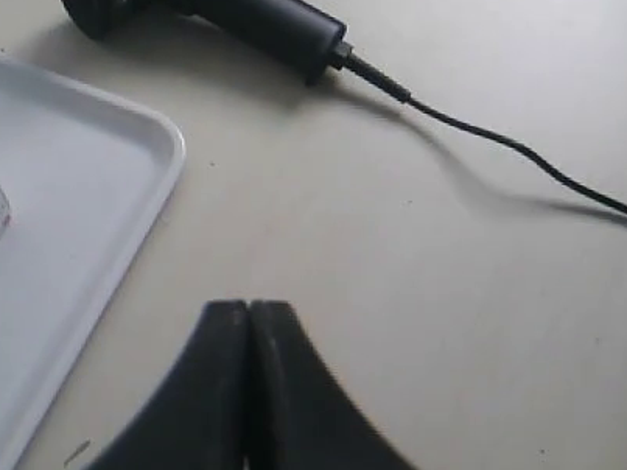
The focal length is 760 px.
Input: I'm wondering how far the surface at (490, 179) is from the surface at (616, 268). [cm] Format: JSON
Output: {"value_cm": 7.4}
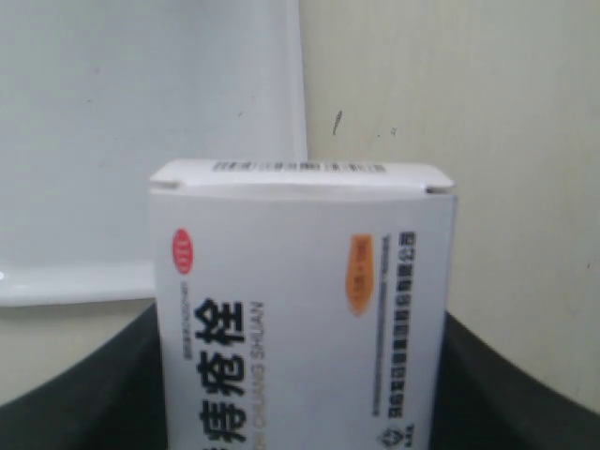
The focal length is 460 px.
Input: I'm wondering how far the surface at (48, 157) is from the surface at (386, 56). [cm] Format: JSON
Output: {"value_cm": 19.4}
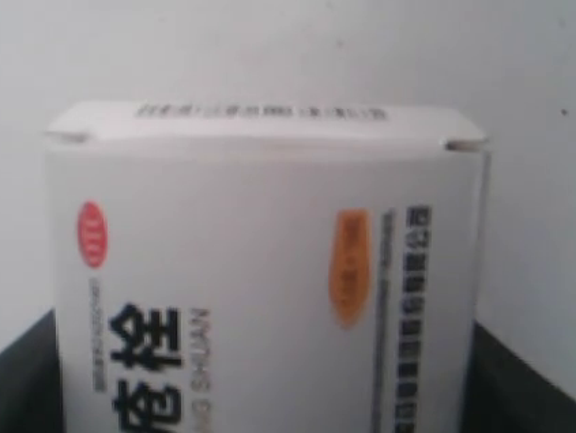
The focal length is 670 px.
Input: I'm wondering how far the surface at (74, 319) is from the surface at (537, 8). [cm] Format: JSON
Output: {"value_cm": 10.4}
